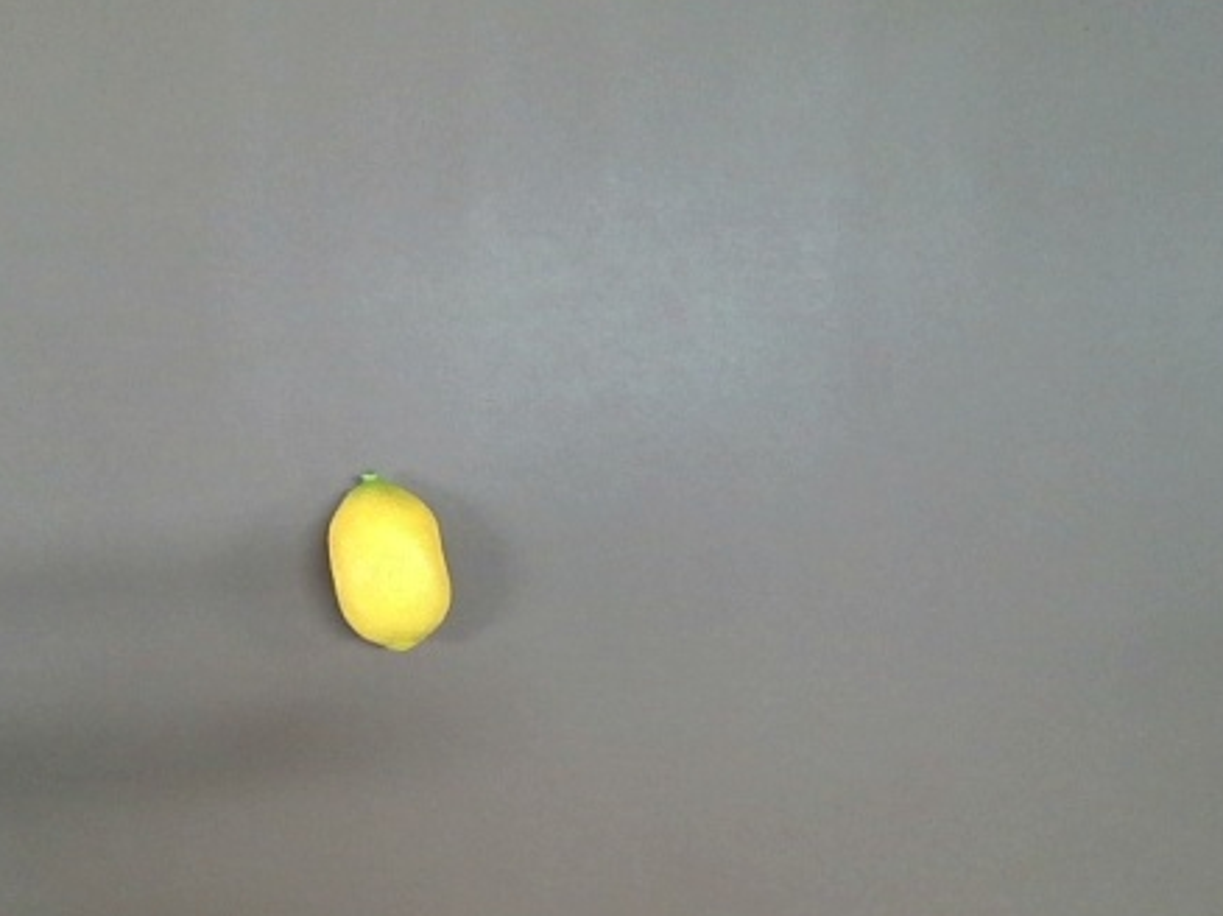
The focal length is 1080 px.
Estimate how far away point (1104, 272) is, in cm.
57.9
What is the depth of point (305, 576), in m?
0.597
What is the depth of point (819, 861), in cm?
63.2
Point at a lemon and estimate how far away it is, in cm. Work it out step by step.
Pixel: (392, 582)
Edge pixels: (370, 472), (405, 647)
Apparent size = √((405 - 370)² + (647 - 472)²) = 178 px
Real size ≈ 9.3 cm
Distance = focal length × real size / apparent size = 1080 × 9.3 / 178 = 56.4 cm
